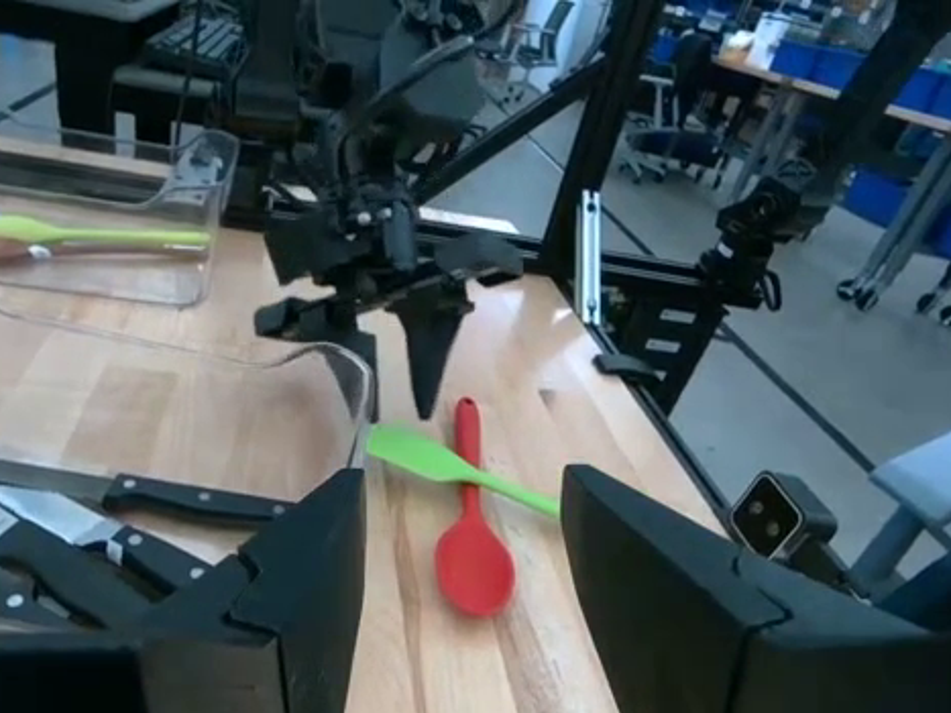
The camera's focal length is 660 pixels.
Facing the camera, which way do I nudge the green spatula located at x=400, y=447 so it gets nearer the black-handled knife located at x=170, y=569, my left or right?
Right.
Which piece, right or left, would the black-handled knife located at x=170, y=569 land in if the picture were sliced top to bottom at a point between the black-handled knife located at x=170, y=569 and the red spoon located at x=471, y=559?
Left.
